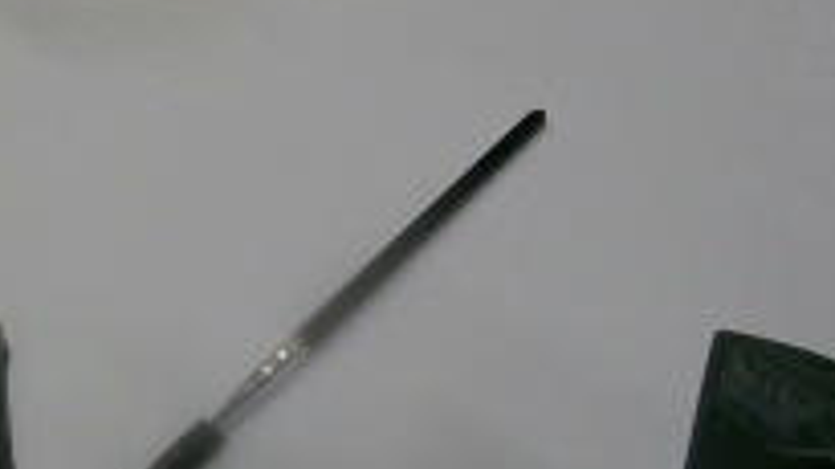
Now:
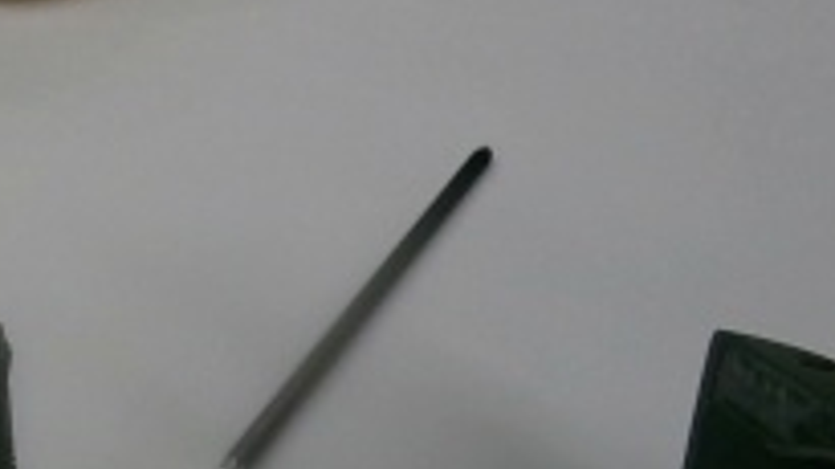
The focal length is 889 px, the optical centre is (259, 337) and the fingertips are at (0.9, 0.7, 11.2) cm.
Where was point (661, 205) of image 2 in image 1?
[698, 180]
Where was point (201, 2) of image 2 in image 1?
out of view
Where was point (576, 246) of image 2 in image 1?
[618, 203]
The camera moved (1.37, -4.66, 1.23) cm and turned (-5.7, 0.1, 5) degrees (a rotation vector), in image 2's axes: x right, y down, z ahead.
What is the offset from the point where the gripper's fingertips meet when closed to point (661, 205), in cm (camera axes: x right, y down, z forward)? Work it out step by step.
Match in image 1: (698, 180)
Lens distortion: small
Corrected for the turn = (698, 180) rotated by (5.7, -0.1, -5) degrees = (687, 48)
Disparity in y = 48 - 205 = -157 px
Pixels from centre = 48 - 337 = -289 px
Depth = (focal length * move down - pixels from centre * move ahead) / disparity = (889 * (-4.66) - (-289) * 1.23) / (-157) = (-4142.74 - (-355.47)) / (-157) = -3787.27 / (-157) = 24.1 cm
Right of the camera = (x - centre x) * depth / focal length = (661 - 259) * 24.1 / 889 = 10.9 cm
Down from the camera = (y - centre y) * depth / focal length = (205 - 337) * 24.1 / 889 = -3.6 cm
Offset = (right, down, depth) - fingertips = (10.9, -3.6, 24.1) - (0.9, 0.7, 11.2) = (10.0, -4.3, 12.9) cm
Between the fingers? no
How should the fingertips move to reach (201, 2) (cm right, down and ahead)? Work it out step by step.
Match in image 1: out of view, so can't triangulate
Depth by eye: about 29.6 cm
Right of the camera = (x - centre x) * depth / focal length = (201 - 259) * 29.6 / 889 = -1.9 cm
Down from the camera = (y - centre y) * depth / focal length = (2 - 337) * 29.6 / 889 = -11.2 cm
Offset = (right, down, depth) - fingertips = (-1.9, -11.2, 29.6) - (0.9, 0.7, 11.2) = (-2.8, -11.9, 18.4) cm
Between the fingers? no
